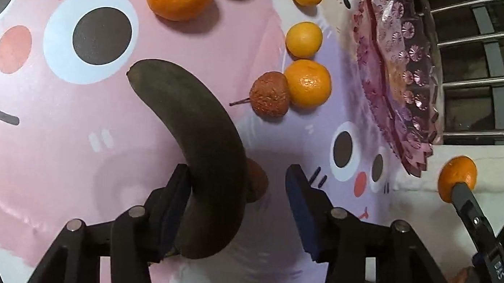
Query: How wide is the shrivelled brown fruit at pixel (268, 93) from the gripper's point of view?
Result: 27 mm
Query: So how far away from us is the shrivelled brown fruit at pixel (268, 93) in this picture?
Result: 146 mm
